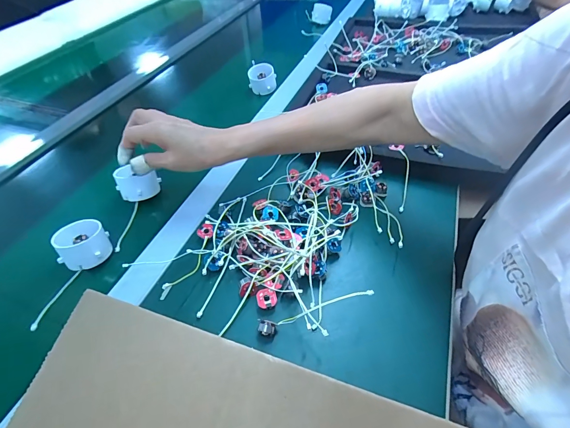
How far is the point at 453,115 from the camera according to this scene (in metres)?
0.28

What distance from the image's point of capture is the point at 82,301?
0.26m

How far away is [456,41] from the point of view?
0.70 metres

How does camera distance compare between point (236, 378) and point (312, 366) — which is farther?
point (312, 366)

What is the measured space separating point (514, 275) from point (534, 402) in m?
0.08

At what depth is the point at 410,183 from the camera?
42.4 cm

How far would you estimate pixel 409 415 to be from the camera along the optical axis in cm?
19.9

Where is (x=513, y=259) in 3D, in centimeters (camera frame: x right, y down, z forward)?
(16.4, 3.3, 22.6)

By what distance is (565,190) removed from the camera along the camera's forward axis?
19.0cm

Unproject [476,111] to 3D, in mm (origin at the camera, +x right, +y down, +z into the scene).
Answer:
(156, -83, 256)

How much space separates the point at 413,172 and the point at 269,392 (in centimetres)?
33.5

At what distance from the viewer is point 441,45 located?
27.34 inches

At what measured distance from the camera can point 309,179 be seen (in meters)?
0.42

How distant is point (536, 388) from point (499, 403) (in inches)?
1.64

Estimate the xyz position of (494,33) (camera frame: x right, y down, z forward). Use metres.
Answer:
(0.473, -0.408, 0.710)

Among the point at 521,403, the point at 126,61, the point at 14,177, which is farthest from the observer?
the point at 126,61

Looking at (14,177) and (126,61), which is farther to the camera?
(126,61)

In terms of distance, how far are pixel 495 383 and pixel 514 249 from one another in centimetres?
9.4

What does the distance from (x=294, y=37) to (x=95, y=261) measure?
997mm

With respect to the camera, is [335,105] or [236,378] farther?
[335,105]

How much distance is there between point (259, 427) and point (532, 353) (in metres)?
0.19

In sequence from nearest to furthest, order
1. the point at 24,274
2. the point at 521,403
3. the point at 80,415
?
the point at 521,403 < the point at 80,415 < the point at 24,274

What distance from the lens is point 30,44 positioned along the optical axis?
1078mm
